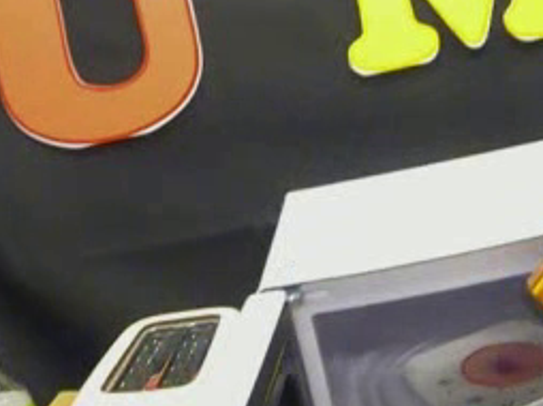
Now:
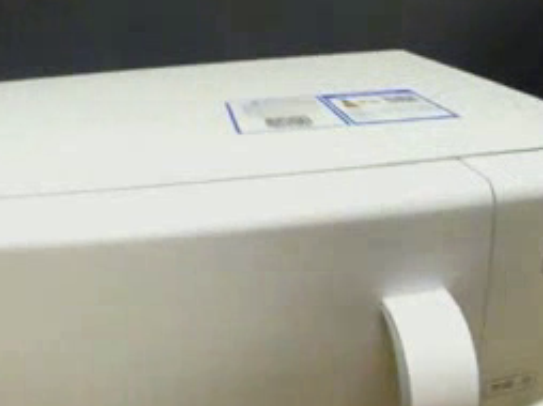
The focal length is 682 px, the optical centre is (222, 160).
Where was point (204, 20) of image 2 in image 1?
[508, 105]
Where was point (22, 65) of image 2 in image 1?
[385, 149]
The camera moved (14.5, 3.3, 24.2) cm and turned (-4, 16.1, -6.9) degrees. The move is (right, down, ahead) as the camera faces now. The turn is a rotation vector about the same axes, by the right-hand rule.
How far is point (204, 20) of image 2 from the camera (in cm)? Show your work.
Match in image 1: (508, 105)
Lens distortion: too large to triangulate
Depth ≈ 59.4 cm
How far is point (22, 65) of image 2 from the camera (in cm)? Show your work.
Match in image 1: (385, 149)
Lens distortion: too large to triangulate
Depth ≈ 57.6 cm
